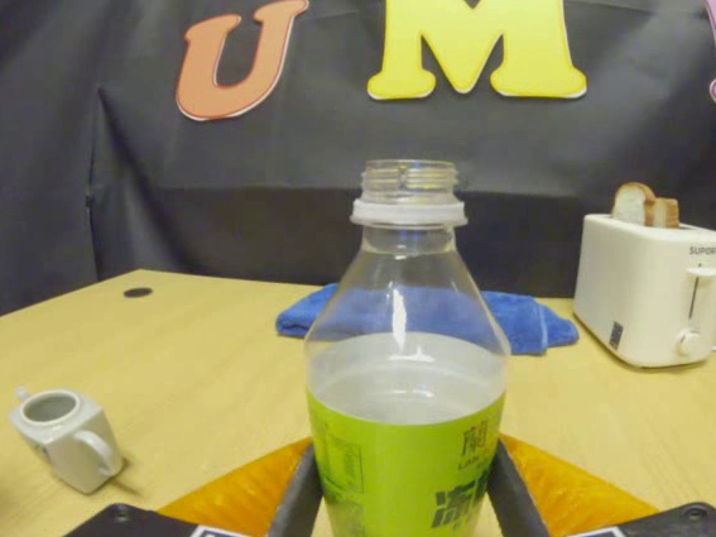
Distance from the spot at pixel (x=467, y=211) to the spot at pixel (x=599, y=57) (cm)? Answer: 37.1
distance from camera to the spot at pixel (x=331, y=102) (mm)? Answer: 671
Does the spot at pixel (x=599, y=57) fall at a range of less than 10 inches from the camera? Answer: no
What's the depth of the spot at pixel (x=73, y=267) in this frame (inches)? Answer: 34.5
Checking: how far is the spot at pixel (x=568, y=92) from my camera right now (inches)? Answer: 19.8
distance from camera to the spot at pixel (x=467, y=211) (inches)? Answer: 24.1
